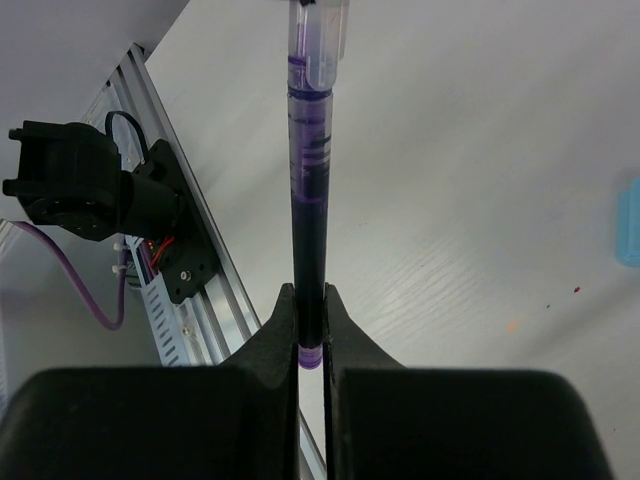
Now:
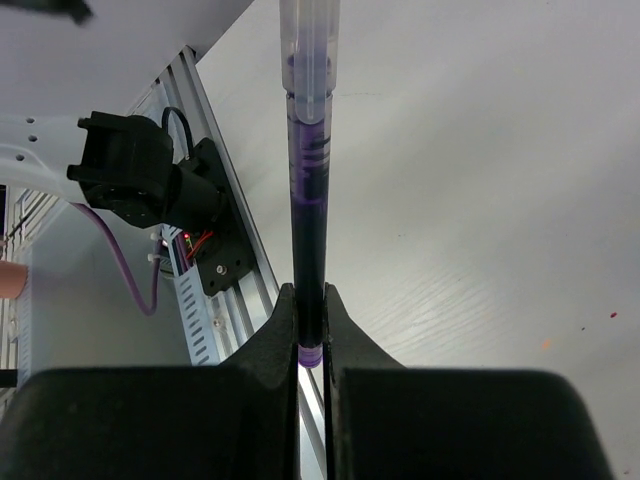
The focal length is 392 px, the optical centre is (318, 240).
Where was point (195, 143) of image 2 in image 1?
[150, 146]
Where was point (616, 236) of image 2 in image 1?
[574, 208]
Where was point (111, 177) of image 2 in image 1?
[52, 191]
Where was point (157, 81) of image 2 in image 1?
[108, 84]
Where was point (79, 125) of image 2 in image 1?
[11, 137]
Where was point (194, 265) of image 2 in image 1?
[159, 273]
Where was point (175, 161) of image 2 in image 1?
[127, 167]
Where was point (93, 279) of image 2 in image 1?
[60, 296]
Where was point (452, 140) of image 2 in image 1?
[406, 121]
